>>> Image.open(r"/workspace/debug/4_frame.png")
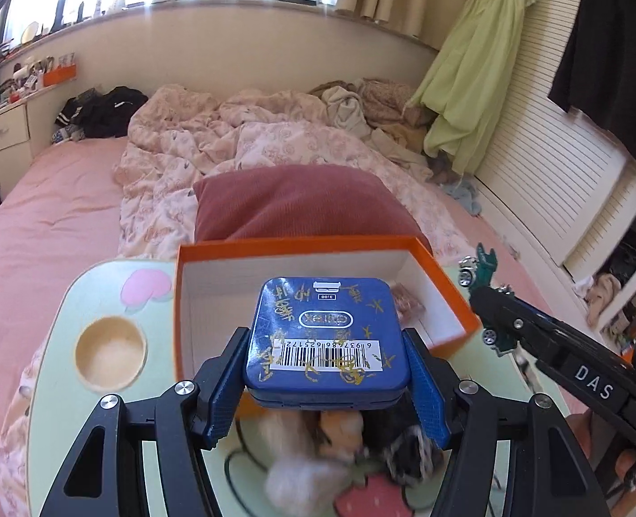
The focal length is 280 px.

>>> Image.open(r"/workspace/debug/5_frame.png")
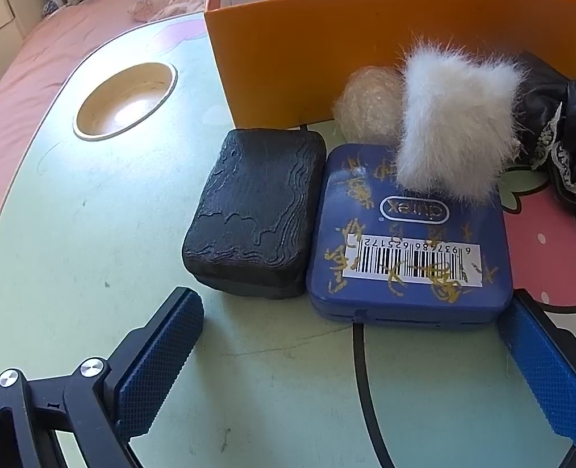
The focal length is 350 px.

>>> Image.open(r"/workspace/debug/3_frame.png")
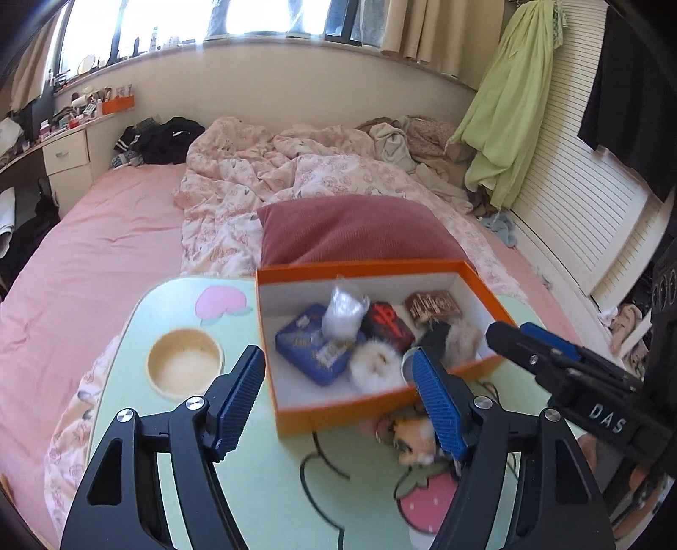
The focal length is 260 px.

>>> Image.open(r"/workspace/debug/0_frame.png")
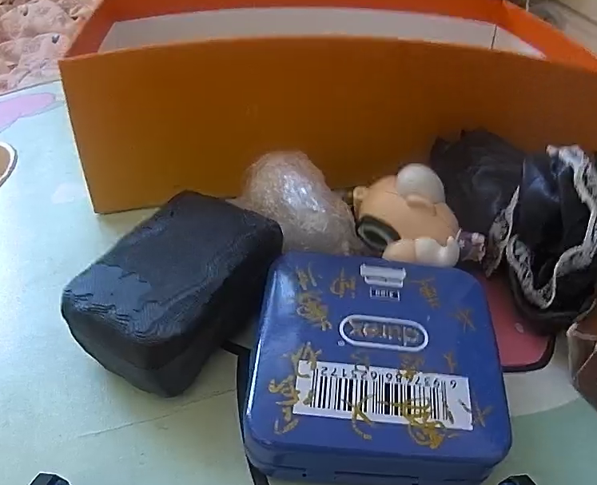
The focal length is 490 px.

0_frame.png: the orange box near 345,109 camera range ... 177 mm
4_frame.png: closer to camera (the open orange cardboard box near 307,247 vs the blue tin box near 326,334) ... the blue tin box
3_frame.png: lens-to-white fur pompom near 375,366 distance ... 219 mm
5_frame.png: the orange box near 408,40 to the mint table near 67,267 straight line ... 191 mm
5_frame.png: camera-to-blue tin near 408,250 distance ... 100 mm
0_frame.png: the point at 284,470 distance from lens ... 106 mm
